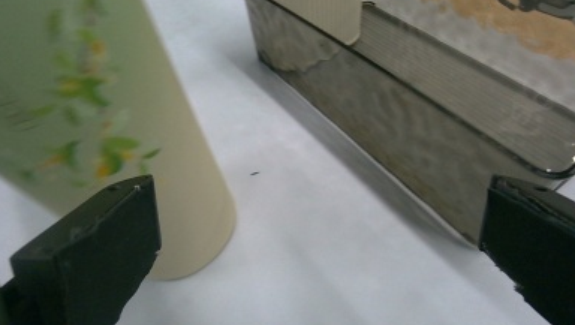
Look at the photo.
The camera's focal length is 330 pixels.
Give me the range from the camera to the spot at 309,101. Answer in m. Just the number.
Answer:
0.276
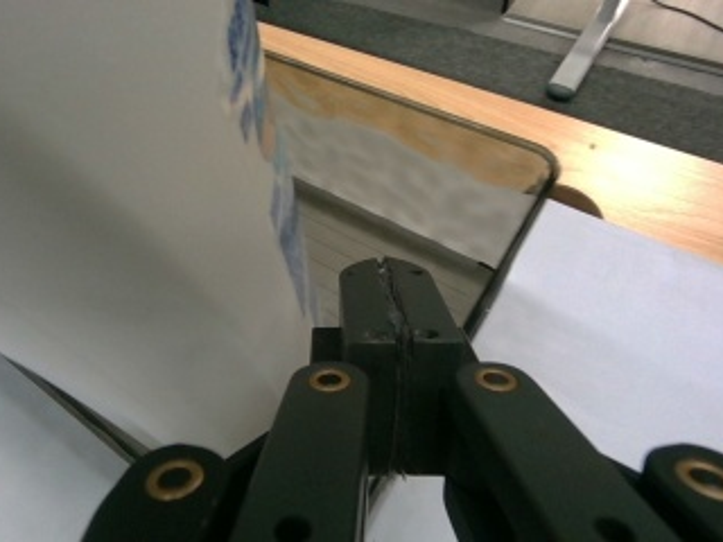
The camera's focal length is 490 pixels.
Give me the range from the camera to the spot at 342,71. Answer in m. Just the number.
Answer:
0.345
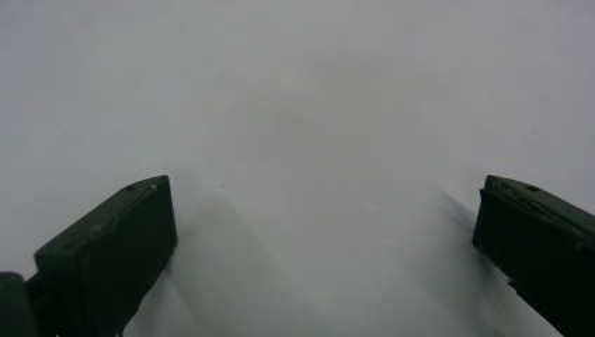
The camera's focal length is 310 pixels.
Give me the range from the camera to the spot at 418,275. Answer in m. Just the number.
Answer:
0.092
